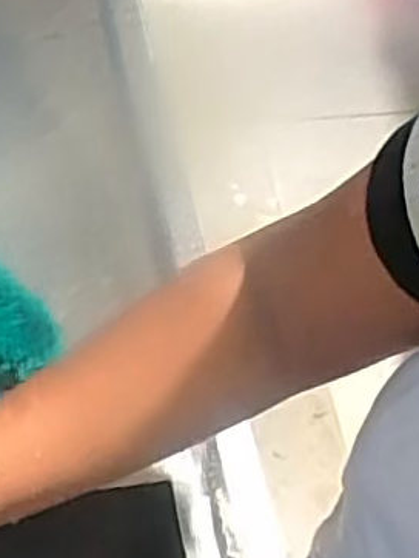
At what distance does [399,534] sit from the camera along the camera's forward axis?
0.301 m

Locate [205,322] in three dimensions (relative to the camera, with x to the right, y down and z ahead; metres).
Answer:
(-0.002, 0.022, 0.430)

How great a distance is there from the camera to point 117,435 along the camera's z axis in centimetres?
41.4

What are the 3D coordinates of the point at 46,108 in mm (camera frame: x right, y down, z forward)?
(-143, -147, 783)

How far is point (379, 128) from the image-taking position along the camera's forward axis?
7.510ft

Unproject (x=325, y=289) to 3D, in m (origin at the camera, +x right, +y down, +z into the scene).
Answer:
(0.055, 0.006, 0.433)

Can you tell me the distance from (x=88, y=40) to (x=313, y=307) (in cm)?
48.3

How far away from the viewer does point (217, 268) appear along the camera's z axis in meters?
0.443

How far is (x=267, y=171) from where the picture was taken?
6.998 ft

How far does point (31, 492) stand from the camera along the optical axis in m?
0.400

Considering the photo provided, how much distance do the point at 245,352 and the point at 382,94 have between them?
6.326 ft

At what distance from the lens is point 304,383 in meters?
0.453

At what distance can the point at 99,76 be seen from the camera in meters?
0.799

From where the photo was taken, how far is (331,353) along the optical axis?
0.443 m
